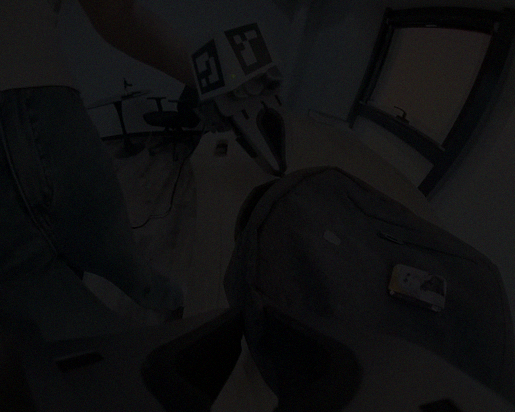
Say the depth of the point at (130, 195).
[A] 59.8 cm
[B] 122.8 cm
B
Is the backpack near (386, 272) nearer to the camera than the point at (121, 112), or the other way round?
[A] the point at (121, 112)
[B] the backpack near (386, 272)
B
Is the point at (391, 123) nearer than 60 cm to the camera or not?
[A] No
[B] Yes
A
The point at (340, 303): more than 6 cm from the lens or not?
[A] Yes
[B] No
A
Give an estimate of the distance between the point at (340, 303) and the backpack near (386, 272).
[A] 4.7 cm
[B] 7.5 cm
B
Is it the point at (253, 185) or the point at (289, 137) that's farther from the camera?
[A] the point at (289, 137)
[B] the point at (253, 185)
B
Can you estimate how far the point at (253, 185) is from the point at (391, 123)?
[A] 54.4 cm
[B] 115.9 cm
B
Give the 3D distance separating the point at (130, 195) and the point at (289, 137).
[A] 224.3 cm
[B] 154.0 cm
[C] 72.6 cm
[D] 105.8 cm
B
